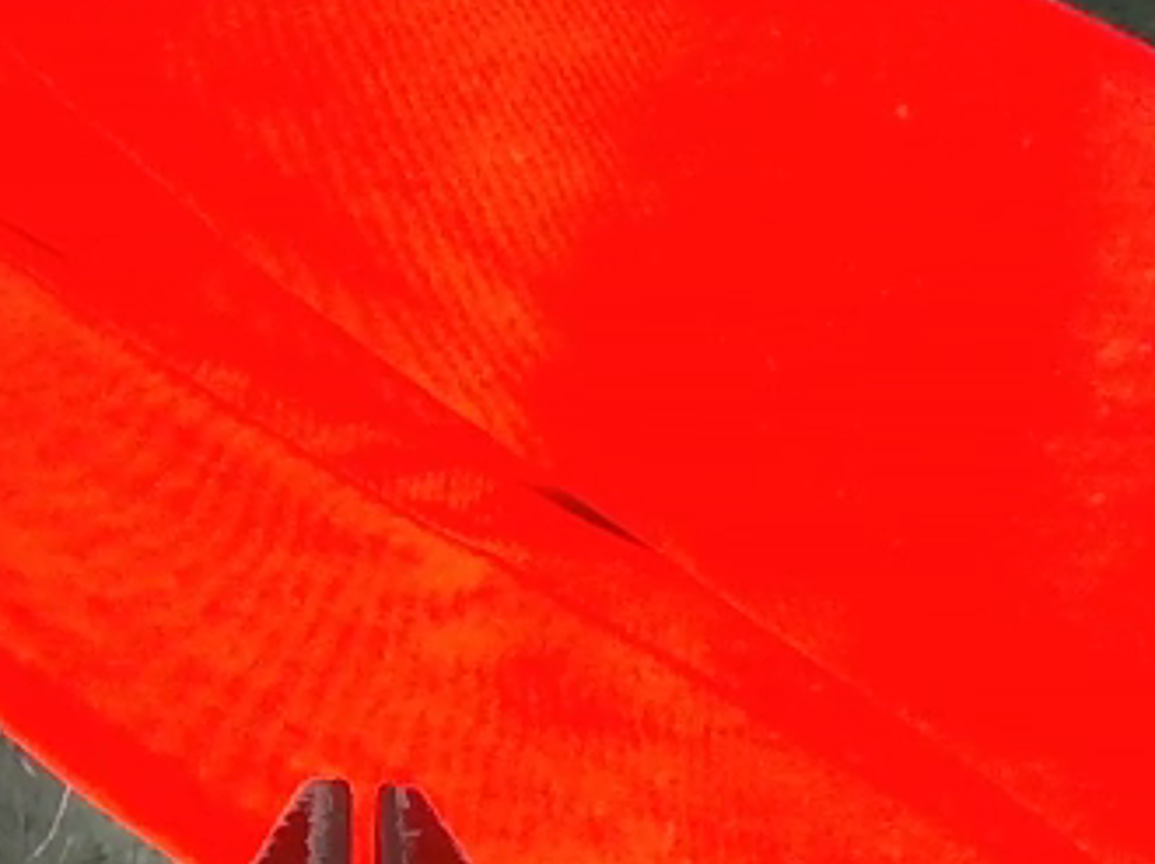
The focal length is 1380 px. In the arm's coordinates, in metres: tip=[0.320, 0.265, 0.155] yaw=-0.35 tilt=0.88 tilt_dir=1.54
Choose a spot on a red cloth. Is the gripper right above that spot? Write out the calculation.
Red cloth: at (169, 232)
Where the gripper would land: (611, 706)
Gap right in the picture ≈ -0.093 m
Gap up in the picture ≈ 0.101 m
Picture right, in the arm's axes = (cos(yaw), sin(yaw)) = (cos(-0.35), sin(-0.35)) = (0.939, -0.343)
Picture up, in the arm's axes = (-sin(yaw), cos(yaw)) = (0.343, 0.939)
Move = gap right * picture right + gap up * picture up = -0.093 * (0.939, -0.343) + 0.101 * (0.343, 0.939) = (-0.053, 0.127) m
Goal = tip + move = (0.320, 0.265) + (-0.053, 0.127) = (0.267, 0.392) m
Distance to move = sqrt((-0.053)^2 + 0.127^2) = 0.138 m
Lined up (within 0.02 m)? 0.138 >= 0.02, so no
